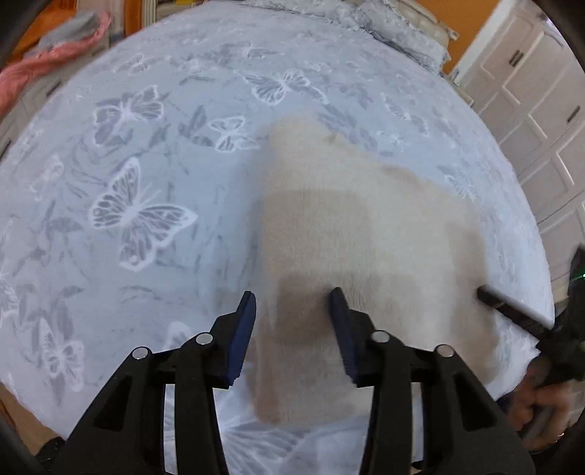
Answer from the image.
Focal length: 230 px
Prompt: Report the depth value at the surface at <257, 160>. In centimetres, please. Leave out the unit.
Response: 21.9

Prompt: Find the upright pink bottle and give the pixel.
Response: no upright pink bottle visible

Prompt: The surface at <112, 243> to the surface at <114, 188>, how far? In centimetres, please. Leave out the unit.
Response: 6.0

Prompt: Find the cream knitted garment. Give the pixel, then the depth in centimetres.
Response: <366, 233>, 20.5 cm

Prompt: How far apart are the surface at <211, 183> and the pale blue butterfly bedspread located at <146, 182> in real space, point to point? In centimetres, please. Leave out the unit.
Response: 6.7

